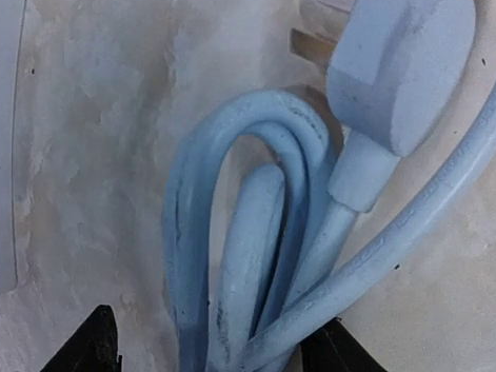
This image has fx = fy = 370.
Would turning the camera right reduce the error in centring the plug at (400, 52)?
yes

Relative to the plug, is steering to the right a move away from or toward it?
toward

